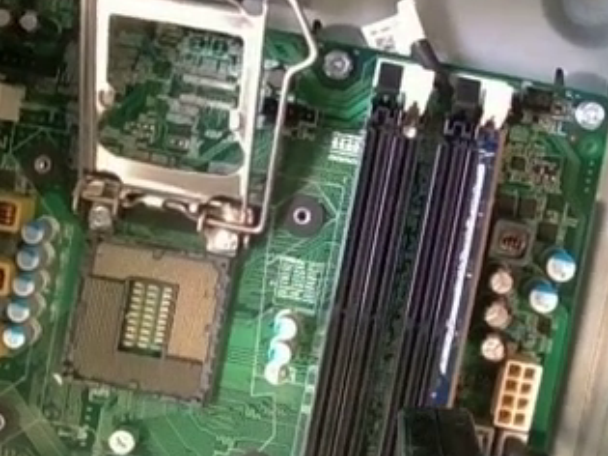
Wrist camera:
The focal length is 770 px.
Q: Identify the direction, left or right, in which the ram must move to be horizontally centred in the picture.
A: left
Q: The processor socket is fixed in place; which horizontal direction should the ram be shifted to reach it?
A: left
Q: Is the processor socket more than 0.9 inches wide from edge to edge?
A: Yes
